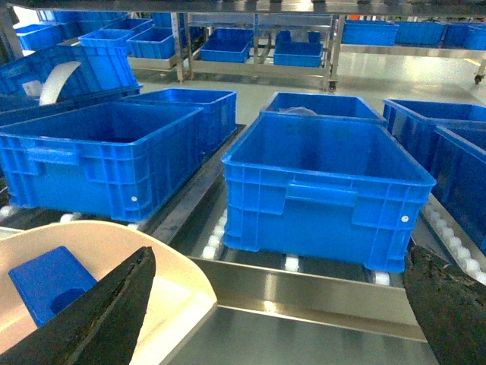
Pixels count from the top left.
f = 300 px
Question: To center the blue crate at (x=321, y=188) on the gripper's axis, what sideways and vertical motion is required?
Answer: It's 9.4 centimeters to the right and 15.4 centimeters down.

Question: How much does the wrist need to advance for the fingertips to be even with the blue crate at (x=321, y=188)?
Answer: Still 31.3 centimeters.

